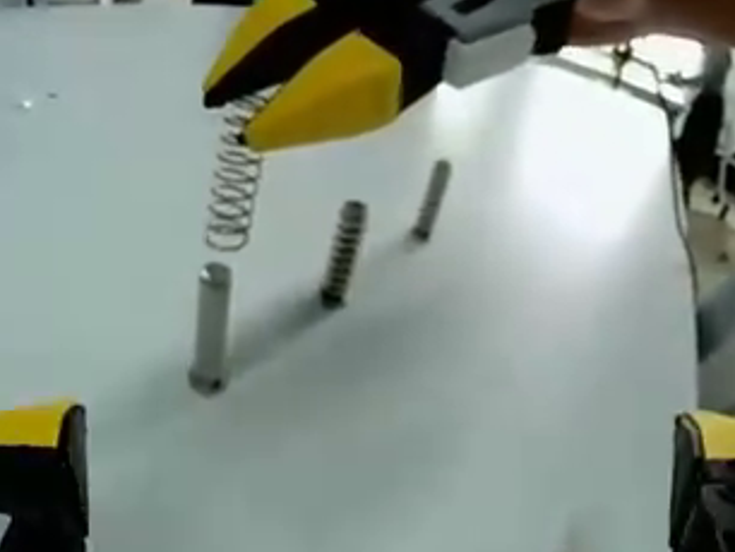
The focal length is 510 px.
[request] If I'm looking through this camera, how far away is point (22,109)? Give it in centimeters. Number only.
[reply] 38.3
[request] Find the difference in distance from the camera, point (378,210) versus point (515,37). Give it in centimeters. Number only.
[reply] 23.7
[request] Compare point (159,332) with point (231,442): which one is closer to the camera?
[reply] point (231,442)
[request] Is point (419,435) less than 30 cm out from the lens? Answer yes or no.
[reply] Yes
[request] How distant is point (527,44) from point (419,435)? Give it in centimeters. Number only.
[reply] 16.2
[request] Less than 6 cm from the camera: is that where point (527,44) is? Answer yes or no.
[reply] No
